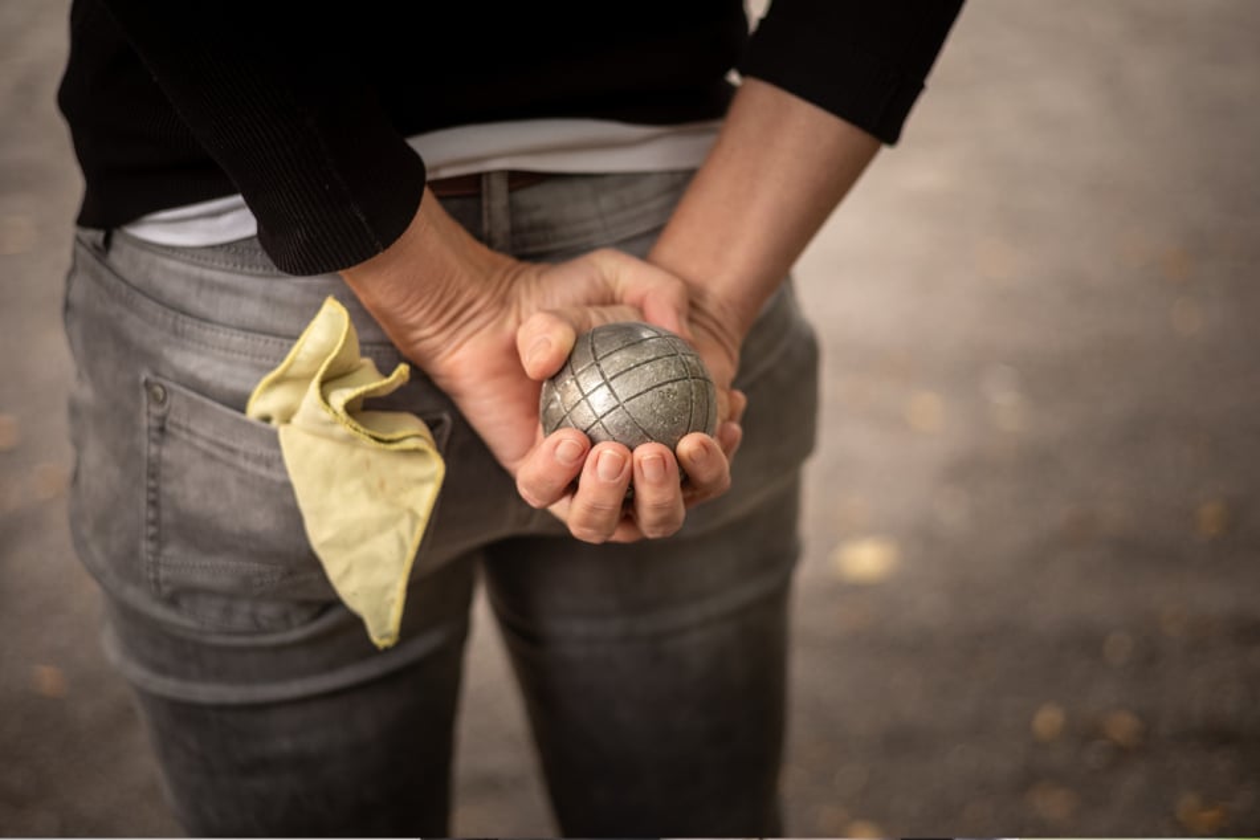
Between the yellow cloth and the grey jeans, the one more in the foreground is the yellow cloth.
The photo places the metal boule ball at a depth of 76.6 centimetres.
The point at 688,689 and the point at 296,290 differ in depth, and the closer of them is the point at 296,290.
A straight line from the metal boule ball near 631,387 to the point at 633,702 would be 23.8 centimetres long.
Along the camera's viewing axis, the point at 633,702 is 93.9 centimetres out.
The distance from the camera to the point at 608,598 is 91.2 centimetres.
